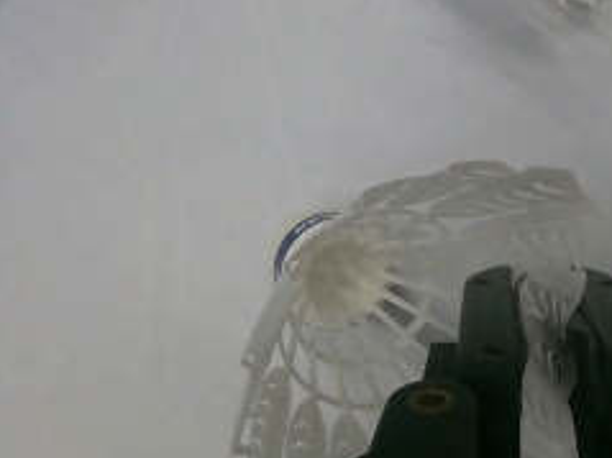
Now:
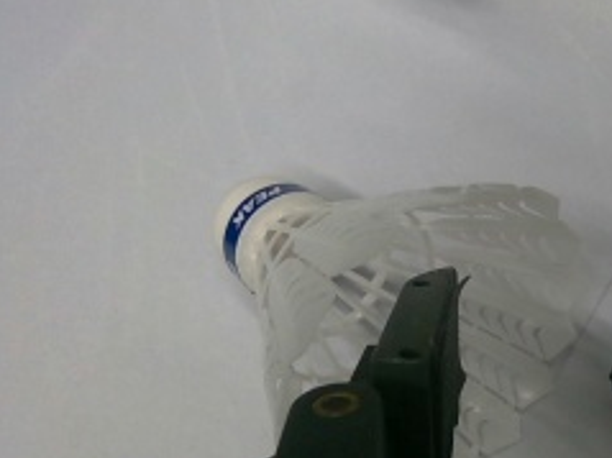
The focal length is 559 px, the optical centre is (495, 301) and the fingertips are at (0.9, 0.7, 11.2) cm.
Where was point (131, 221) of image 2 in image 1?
[172, 250]
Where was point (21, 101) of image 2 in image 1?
[52, 111]
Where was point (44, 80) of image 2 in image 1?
[77, 91]
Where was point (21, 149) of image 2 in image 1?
[53, 163]
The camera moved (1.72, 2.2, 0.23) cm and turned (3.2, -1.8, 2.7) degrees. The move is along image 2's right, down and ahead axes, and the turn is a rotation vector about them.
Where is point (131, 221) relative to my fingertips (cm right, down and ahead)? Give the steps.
Same point in image 1: (172, 250)
Lens distortion: small
Without the rotation = (172, 250) rotated by (-3.2, 1.8, -2.7) degrees = (195, 296)
Parallax in y = 296 - 221 = 75 px
Pixels from centre = 296 - 301 = -5 px
Depth = (focal length · move down - pixels from centre · move ahead) / parallax = (559 · 2.2 - (-5) · 0.23) / 75 = (1229.8 - (-1.15)) / 75 = 1230.95 / 75 = 16.4 cm
Right of the camera = (x - centre x) · depth / focal length = (131 - 495) · 16.4 / 559 = -10.7 cm
Down from the camera = (y - centre y) · depth / focal length = (221 - 301) · 16.4 / 559 = -2.3 cm
Offset = (right, down, depth) - fingertips = (-10.7, -2.3, 16.4) - (0.9, 0.7, 11.2) = (-11.6, -3.0, 5.2) cm
Between the fingers? no
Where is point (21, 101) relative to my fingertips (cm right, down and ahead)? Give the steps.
Same point in image 1: (52, 111)
Lens distortion: small
Without the rotation = (52, 111) rotated by (-3.2, 1.8, -2.7) degrees = (79, 169)
Parallax in y = 169 - 101 = 68 px
Pixels from centre = 169 - 301 = -132 px
Depth = (focal length · move down - pixels from centre · move ahead) / parallax = (559 · 2.2 - (-132) · 0.23) / 68 = (1229.8 - (-30.36)) / 68 = 1260.16 / 68 = 18.5 cm
Right of the camera ≈ -15.9 cm
Down from the camera ≈ -6.7 cm
Offset = (right, down, depth) - fingertips = (-15.9, -6.7, 18.5) - (0.9, 0.7, 11.2) = (-16.8, -7.4, 7.3) cm
Between the fingers? no
